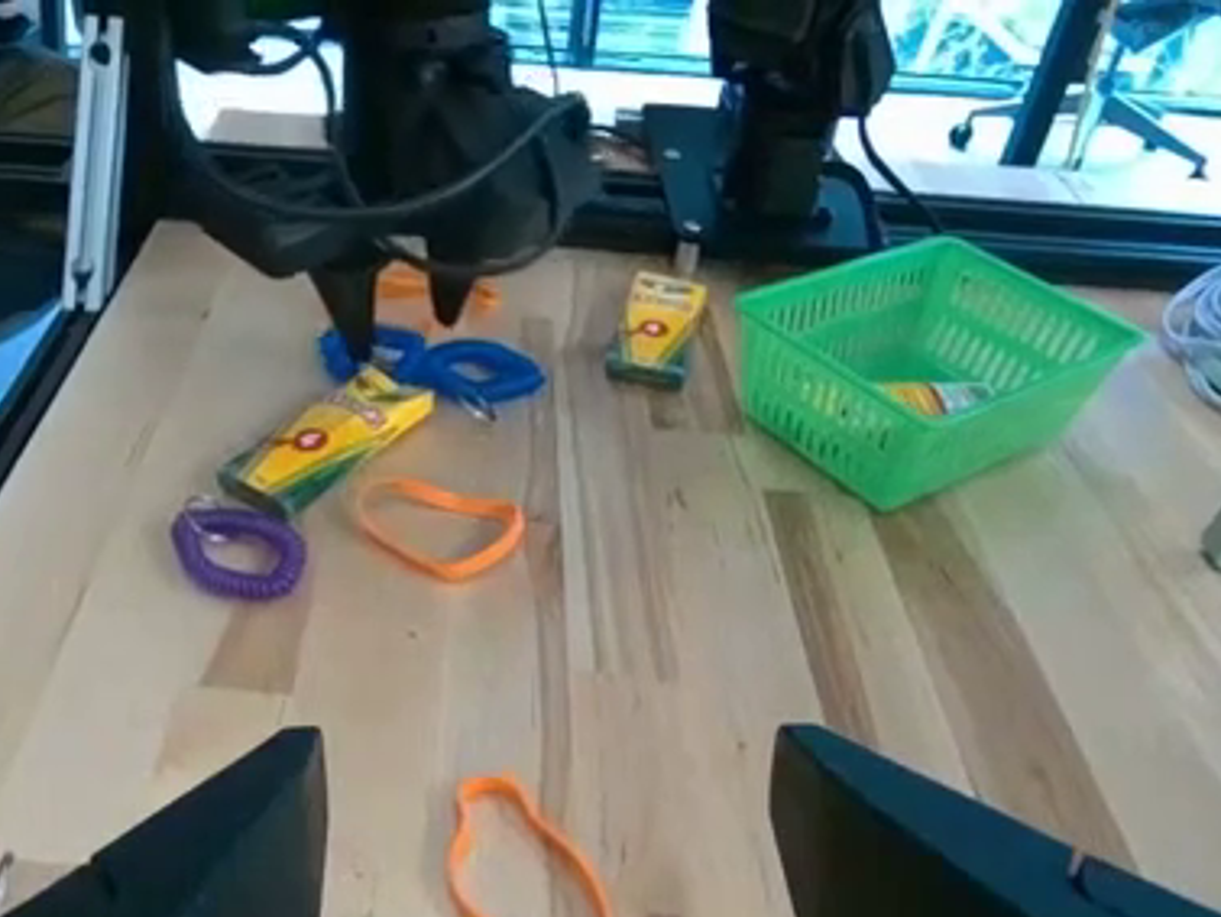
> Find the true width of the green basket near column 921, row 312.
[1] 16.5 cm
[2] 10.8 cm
1
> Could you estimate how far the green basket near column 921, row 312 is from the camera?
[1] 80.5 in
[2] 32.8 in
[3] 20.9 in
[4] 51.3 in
3
